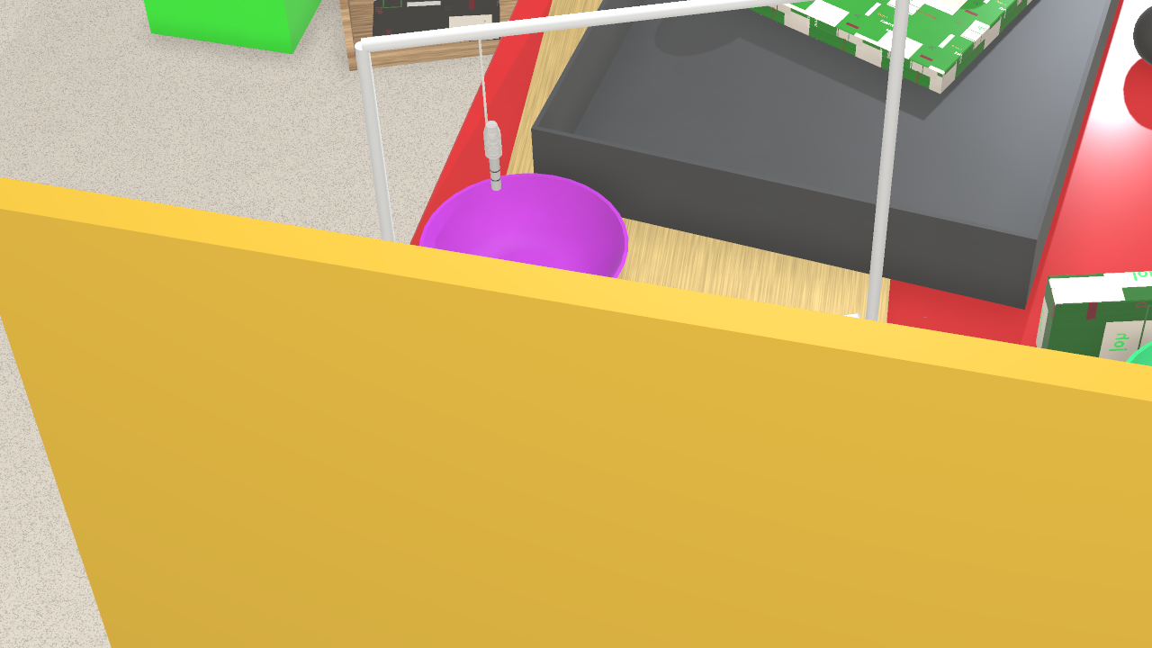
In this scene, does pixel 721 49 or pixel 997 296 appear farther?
pixel 721 49

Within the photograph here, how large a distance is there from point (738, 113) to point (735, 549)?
0.804 m

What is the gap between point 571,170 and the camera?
1704mm

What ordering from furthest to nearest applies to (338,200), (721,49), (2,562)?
1. (338,200)
2. (2,562)
3. (721,49)

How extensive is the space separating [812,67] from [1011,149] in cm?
18.9

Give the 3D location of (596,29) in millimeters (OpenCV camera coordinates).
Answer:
(17, -244, 1780)

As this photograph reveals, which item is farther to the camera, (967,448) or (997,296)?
(997,296)

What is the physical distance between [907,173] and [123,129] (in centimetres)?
173.6

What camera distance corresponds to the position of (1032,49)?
1.841 meters

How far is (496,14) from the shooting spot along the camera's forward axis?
3294mm

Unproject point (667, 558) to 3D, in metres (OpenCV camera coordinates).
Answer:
(0.045, 0.117, 1.068)

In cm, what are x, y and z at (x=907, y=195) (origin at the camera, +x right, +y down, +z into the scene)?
(26.6, -10.3, 172.4)

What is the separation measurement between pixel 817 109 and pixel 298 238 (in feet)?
2.919

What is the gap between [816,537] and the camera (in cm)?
102.5

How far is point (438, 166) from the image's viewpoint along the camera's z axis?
10.206 feet

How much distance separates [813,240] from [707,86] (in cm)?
22.1

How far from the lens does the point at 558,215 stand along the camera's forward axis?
1.698 metres

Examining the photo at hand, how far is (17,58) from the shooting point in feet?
10.866

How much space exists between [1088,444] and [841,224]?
28.50 inches

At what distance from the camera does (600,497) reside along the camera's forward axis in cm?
104.6

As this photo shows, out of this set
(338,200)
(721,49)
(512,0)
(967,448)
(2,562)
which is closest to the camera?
(967,448)

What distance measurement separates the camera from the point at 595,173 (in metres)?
1.696

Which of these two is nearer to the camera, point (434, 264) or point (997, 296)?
point (434, 264)
